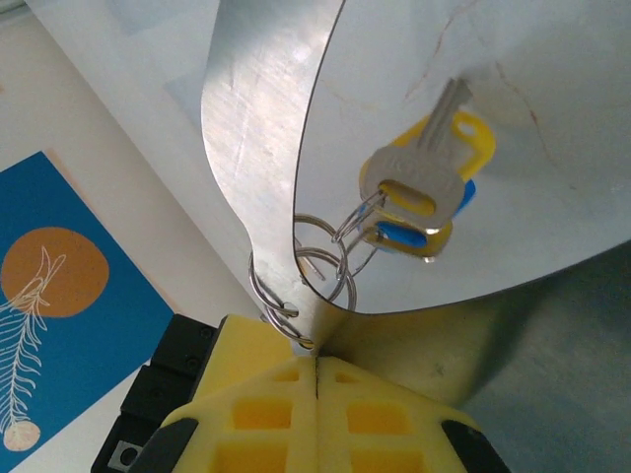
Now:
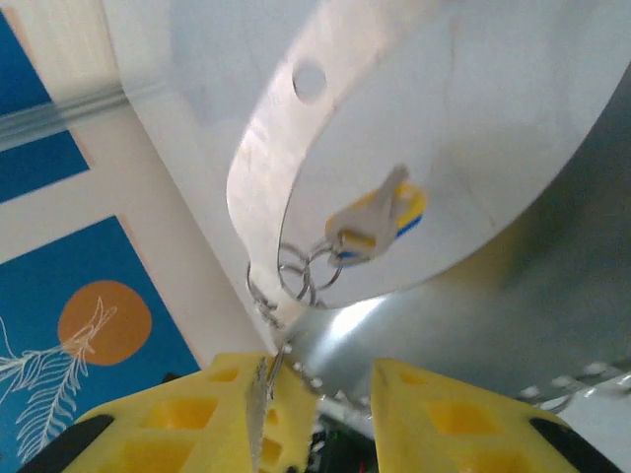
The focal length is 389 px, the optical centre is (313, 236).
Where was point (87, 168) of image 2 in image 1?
out of view
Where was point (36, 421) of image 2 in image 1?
[1, 381]
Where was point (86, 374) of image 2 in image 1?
[44, 329]
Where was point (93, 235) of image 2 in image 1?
[19, 177]
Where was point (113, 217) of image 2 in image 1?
[40, 153]
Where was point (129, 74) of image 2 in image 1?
out of view
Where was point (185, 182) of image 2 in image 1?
[118, 106]
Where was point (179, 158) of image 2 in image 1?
[104, 75]
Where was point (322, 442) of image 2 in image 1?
hidden
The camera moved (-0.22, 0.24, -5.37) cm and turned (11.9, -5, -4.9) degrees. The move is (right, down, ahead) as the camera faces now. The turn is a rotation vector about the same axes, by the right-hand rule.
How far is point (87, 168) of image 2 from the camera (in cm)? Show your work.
Same point in image 1: out of view, so can't triangulate
Depth by eye ≈ 78.9 cm
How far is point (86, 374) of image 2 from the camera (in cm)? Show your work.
Same point in image 1: (44, 329)
Lens distortion: small
Corrected for the turn = (44, 329) rotated by (-11.9, 5, 4.9) degrees = (66, 389)
Shift in x = 66 - 86 = -20 px
Pixels from centre = 66 - 313 = -247 px
Depth = (focal length * move right - pixels from centre * move ahead) / shift = (389 * (-0.22) - (-247) * (-5.37)) / (-20) = (-85.58 - 1326.39) / (-20) = -1411.97 / (-20) = 70.6 cm
